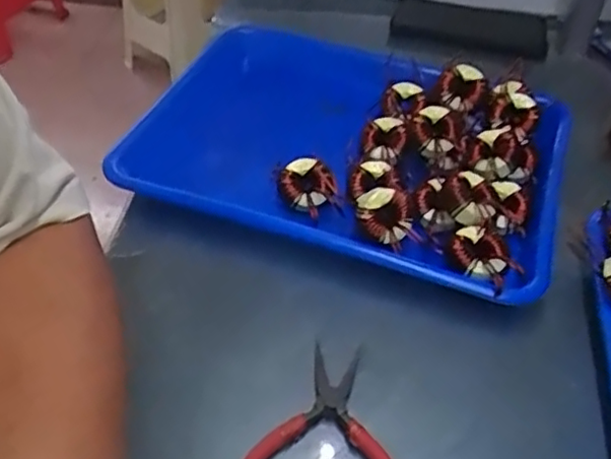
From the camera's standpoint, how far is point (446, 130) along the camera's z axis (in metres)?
0.514

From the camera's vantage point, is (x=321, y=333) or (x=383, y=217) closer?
(x=321, y=333)

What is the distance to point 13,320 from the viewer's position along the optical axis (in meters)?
0.324

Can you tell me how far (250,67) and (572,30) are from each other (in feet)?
1.066

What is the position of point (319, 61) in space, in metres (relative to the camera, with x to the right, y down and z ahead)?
(0.013, -0.163, 0.638)

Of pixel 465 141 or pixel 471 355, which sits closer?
pixel 471 355

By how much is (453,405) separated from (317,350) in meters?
0.089

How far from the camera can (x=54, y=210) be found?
0.375m

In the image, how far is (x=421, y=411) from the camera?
1.291 ft

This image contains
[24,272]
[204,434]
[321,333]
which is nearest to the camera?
[24,272]

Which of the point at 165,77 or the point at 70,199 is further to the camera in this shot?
the point at 165,77

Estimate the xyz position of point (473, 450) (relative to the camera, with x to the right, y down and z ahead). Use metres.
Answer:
(0.098, 0.129, 0.383)

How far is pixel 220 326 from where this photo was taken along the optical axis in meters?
0.432

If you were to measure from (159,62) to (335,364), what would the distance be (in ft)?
6.170

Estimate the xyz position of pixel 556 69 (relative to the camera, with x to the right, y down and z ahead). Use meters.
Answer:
(0.257, -0.164, 0.672)

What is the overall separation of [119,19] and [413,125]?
6.581ft

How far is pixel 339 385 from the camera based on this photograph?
1.294 ft

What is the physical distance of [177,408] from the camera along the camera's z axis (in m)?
0.390

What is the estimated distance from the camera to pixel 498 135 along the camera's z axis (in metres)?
0.510

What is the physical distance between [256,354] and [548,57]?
0.477m

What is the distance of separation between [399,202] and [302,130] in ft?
0.459

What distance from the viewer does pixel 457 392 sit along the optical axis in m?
0.405

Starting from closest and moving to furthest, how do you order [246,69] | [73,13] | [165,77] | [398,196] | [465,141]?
[398,196] → [465,141] → [246,69] → [165,77] → [73,13]
